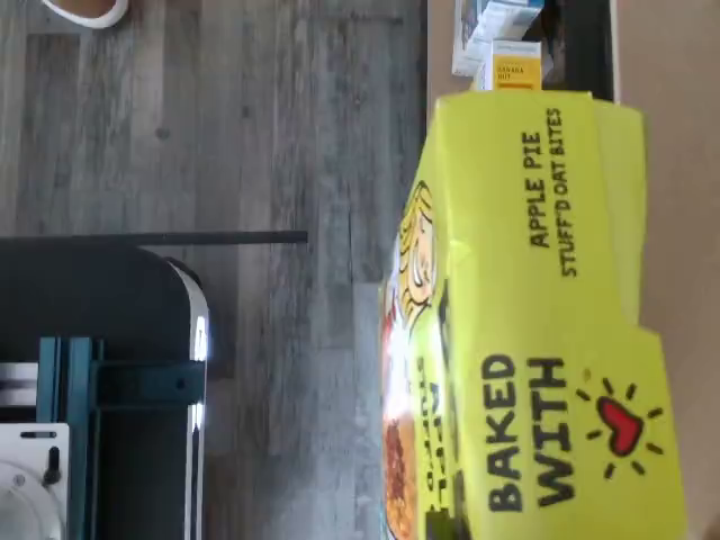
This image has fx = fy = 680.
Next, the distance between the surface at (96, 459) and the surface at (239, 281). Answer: 0.439 meters
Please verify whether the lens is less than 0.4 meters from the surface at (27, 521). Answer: no
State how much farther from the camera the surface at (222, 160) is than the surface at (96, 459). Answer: 0.433 meters
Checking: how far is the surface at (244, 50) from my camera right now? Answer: 1.062 meters
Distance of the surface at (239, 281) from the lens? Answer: 1.011 meters
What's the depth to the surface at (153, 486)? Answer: 0.636 meters
